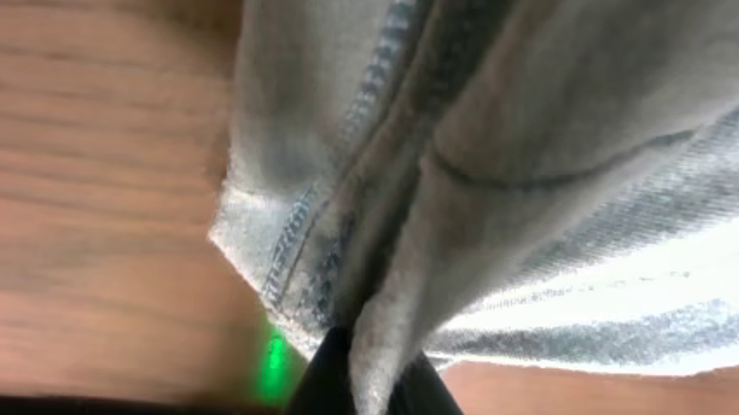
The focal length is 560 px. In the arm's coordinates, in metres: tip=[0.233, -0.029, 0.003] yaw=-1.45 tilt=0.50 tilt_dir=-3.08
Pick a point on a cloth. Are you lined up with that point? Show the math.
Cloth: at (575, 173)
Going straight down, the gripper lands at: (368, 262)
Error right in the picture ≈ 0.026 m
Error up in the picture ≈ 0.040 m
Picture right, in the arm's axes = (cos(yaw), sin(yaw)) = (cos(-1.45), sin(-1.45)) = (0.121, -0.993)
Picture up, in the arm's axes = (-sin(yaw), cos(yaw)) = (0.993, 0.121)
Move = error right × picture right + error up × picture up = 0.026 × (0.121, -0.993) + 0.040 × (0.993, 0.121) = (0.043, -0.021) m
Target = tip + move = (0.233, -0.029) + (0.043, -0.021) = (0.276, -0.050) m
Distance to move = √(0.043² + (-0.021)²) = 0.048 m
Lined up (within 0.02 m)? 0.048 ≥ 0.02, so no
